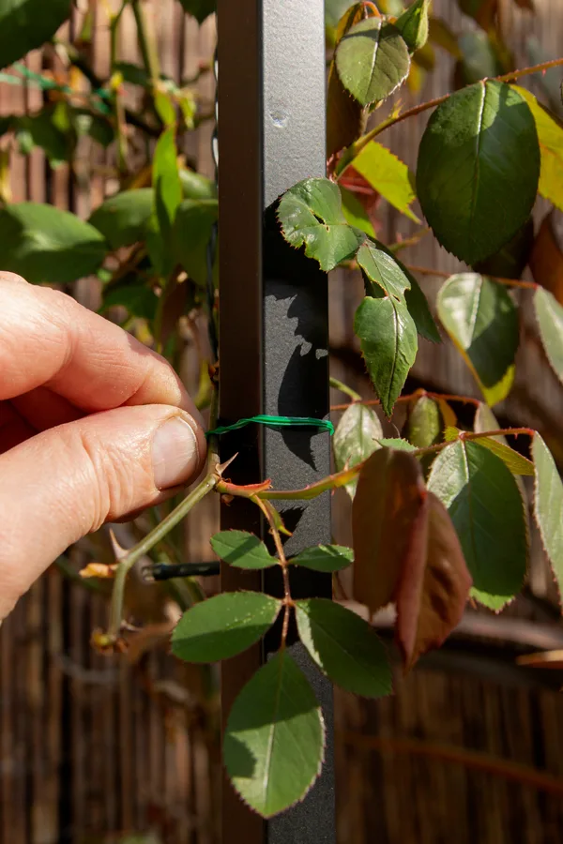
Distance of the surface at <23, 298> from the lens? No need to be exact. Tell me briefly.
Answer:
27 cm.
For this image, determine the depth of the green leaf at <479, 170>. No need to be exact. Tell me briefly.
Answer:
Somewhere near 26 cm.
depth of the reddish-brown leaf at <430, 582>
No need to be exact. Answer in a sentence.
Answer:
I'd say 21 cm.
what depth is the green twist tie at <276, 424> at
No need to be exact. Answer in a sentence.
Answer:
That's 26 cm.
Tell me the distance from the viewpoint to the surface at <229, 425>. No need to be exact. Answer in a sentence.
Answer:
The depth is 27 cm.
